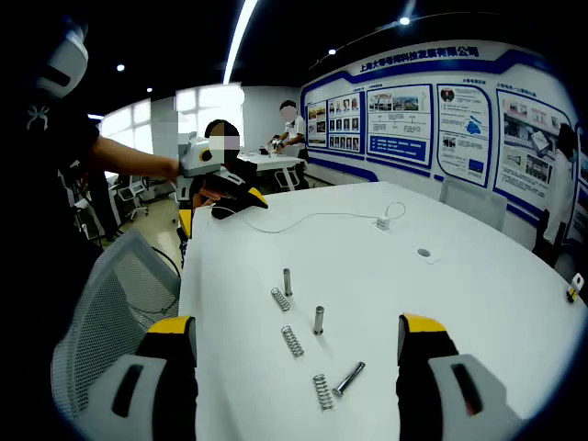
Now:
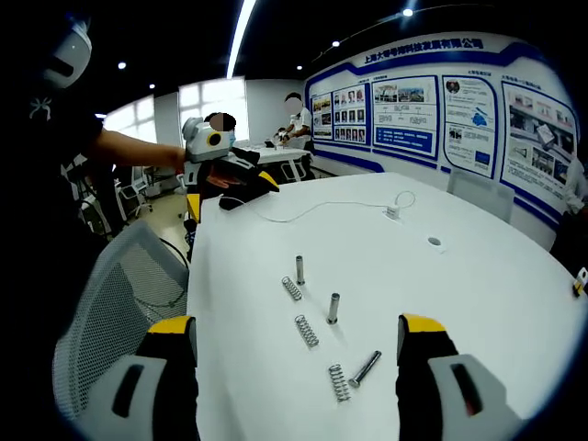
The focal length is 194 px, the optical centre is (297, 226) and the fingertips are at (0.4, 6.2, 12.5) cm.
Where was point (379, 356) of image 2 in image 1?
[363, 367]
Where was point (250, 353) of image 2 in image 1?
[239, 360]
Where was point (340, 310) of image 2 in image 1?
[326, 321]
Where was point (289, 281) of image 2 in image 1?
[278, 292]
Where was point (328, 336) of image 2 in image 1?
[313, 347]
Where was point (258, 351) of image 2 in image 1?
[247, 359]
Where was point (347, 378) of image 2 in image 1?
[331, 387]
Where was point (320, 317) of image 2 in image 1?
[306, 328]
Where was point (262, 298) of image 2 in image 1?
[251, 307]
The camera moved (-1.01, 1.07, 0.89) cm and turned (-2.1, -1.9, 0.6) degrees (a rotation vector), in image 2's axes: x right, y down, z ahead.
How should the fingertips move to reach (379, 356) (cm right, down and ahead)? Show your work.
In image 1: (363, 367)
Lens distortion: too large to triangulate
Depth by eye: about 19.6 cm
Right of the camera: about 10.8 cm
Down from the camera: about 17.1 cm
From the fingertips = (right, down, depth) - fingertips = (10.8, 17.1, 19.6) - (0.4, 6.2, 12.5) = (10.4, 10.9, 7.1) cm
Between the fingers? no
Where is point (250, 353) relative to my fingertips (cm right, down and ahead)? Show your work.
In image 1: (239, 360)
Lens distortion: too large to triangulate
Depth by eye: about 22.0 cm
Right of the camera: about -6.5 cm
Down from the camera: about 17.4 cm
From the fingertips = (right, down, depth) - fingertips = (-6.5, 17.4, 22.0) - (0.4, 6.2, 12.5) = (-6.9, 11.2, 9.5) cm
Between the fingers? no
